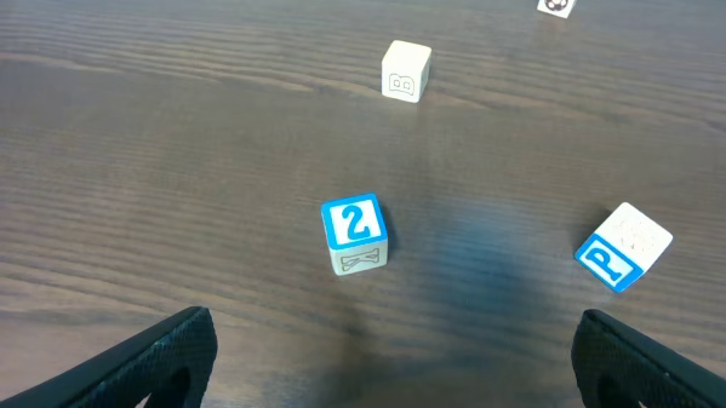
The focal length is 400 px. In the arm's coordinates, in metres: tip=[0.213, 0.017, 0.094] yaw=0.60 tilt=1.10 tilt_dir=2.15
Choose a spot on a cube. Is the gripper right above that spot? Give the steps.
Cube: at (623, 248)
Spot straight below the gripper: (380, 404)
Error right in the picture ≈ 0.121 m
Error up in the picture ≈ 0.066 m
Picture right, in the arm's axes = (cos(yaw), sin(yaw)) = (cos(0.60), sin(0.60)) = (0.825, 0.565)
Picture up, in the arm's axes = (-sin(yaw), cos(yaw)) = (-0.565, 0.825)
Move = error right × picture right + error up × picture up = 0.121 × (0.825, 0.565) + 0.066 × (-0.565, 0.825) = (0.063, 0.123) m
Target = tip + move = (0.213, 0.017) + (0.063, 0.123) = (0.276, 0.140) m
Length of the move = √(0.063² + 0.123²) = 0.138 m
Lined up (within 0.02 m)? 0.138 ≥ 0.02, so no
